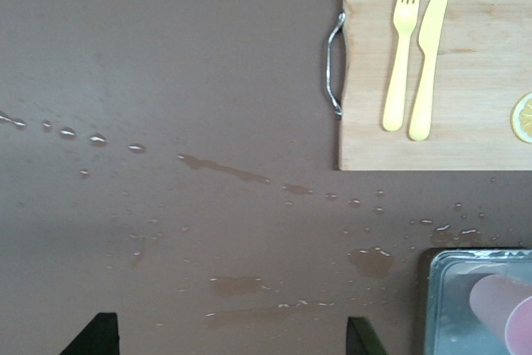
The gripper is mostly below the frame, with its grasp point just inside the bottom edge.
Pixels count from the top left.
### Where does the pink cup sit, left or right, with respect to the gripper?
right

### In the direction the gripper is pointing, how far off is the pink cup?
20.0 centimeters

